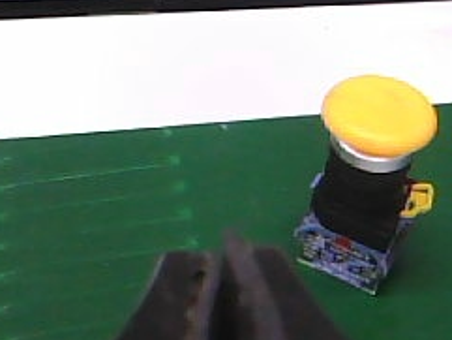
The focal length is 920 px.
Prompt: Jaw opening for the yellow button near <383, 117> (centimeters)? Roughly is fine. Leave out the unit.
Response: 4

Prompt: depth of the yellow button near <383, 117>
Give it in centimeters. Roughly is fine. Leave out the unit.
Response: 31

